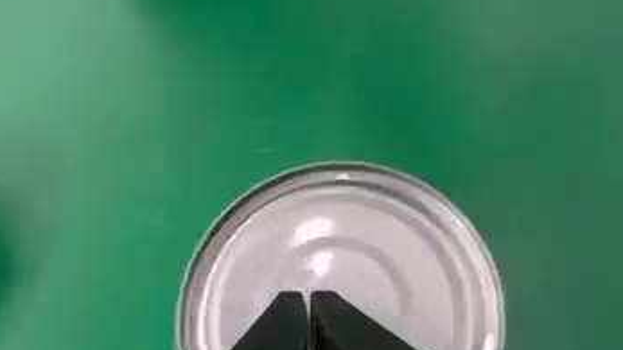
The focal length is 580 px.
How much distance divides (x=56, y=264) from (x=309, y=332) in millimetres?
154

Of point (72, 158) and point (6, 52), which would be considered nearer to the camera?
point (72, 158)

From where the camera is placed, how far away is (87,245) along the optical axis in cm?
21.0

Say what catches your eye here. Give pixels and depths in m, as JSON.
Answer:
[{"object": "silvery-lidded can", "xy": [395, 273], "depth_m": 0.145}]

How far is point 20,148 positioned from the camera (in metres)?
0.235

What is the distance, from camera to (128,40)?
24.7 centimetres

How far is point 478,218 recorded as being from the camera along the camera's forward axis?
0.187m

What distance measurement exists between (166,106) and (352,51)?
75 millimetres

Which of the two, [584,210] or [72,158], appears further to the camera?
[72,158]

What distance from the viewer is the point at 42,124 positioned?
9.38 inches

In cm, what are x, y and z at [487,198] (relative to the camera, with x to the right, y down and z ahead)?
(5.5, 0.8, 18.9)

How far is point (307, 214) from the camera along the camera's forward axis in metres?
0.150

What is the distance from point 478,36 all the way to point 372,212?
9.5 cm

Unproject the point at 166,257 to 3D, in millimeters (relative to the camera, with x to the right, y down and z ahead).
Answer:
(-52, 29, 202)

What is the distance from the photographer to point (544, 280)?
175 mm

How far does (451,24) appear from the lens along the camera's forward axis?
0.218 meters

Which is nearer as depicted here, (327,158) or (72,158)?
(327,158)
